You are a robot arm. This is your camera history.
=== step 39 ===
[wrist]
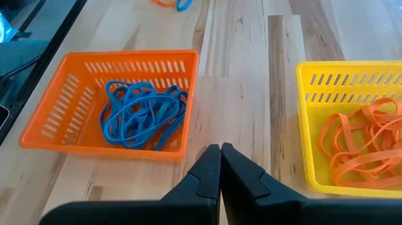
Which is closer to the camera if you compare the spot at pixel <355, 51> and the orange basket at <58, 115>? orange basket at <58, 115>
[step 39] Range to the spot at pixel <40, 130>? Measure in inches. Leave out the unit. 8.3
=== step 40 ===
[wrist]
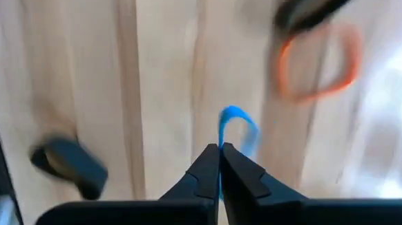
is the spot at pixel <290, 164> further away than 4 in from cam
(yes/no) yes
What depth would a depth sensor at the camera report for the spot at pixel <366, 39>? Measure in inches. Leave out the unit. 6.3
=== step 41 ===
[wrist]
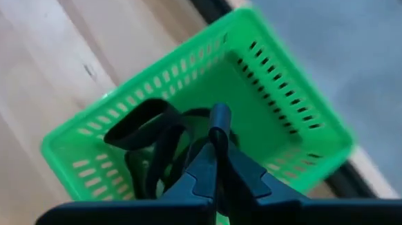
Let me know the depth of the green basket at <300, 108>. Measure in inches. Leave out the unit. 6.0
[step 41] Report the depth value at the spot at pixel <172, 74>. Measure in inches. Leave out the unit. 5.9
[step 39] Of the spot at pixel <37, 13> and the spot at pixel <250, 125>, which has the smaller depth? spot at pixel <250, 125>
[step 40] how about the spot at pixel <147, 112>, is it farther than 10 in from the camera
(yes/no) no
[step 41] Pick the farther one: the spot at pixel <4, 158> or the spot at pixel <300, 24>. spot at pixel <300, 24>
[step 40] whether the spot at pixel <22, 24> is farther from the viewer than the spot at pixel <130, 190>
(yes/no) no
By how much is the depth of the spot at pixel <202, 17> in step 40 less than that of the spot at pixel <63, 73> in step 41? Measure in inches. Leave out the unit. 1.9
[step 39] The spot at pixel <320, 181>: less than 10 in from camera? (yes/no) yes
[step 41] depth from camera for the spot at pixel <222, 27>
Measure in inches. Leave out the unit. 5.6
